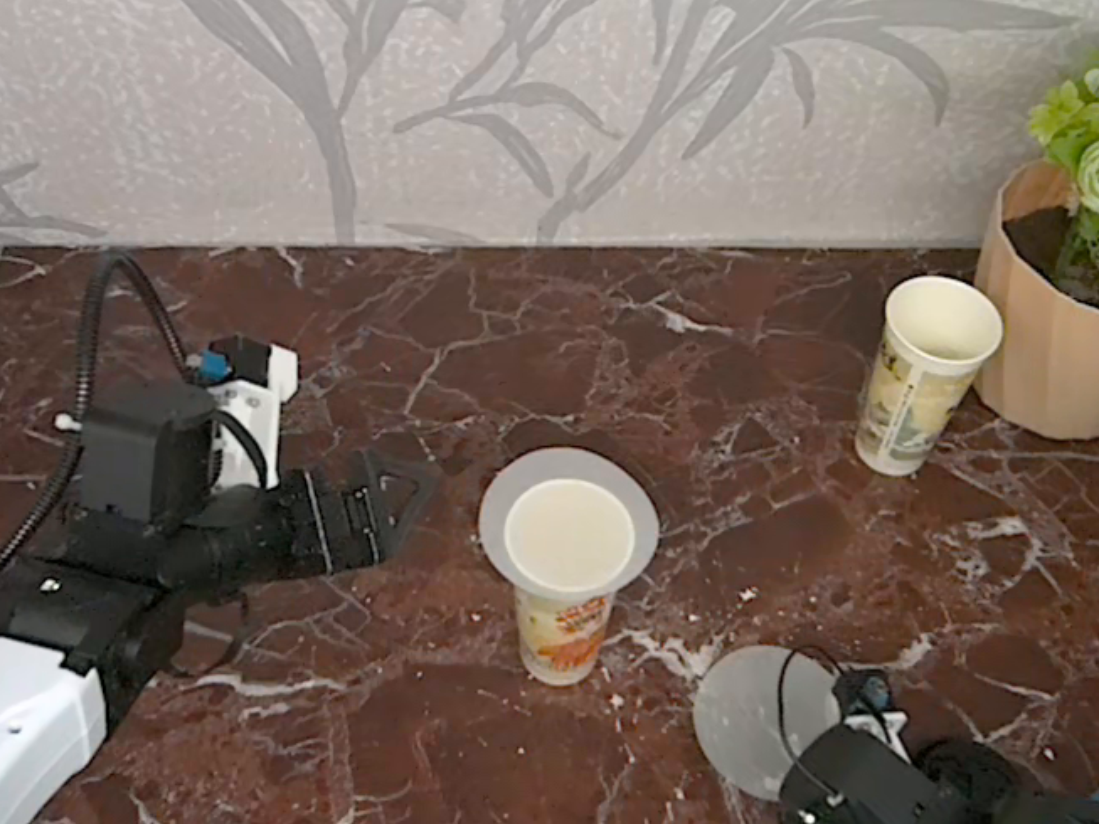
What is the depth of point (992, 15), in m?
1.075
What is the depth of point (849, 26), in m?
1.086
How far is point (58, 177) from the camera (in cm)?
120.4
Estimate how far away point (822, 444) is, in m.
1.092
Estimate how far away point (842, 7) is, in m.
1.070
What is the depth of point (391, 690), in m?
0.942
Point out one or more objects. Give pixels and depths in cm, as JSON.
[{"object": "pink flower pot", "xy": [1054, 359], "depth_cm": 99.3}]
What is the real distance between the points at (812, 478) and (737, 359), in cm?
14.5
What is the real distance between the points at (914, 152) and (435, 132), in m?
0.462
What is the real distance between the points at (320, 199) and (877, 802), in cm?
80.0
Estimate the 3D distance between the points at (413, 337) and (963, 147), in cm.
55.8
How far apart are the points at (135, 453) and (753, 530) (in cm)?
58.7
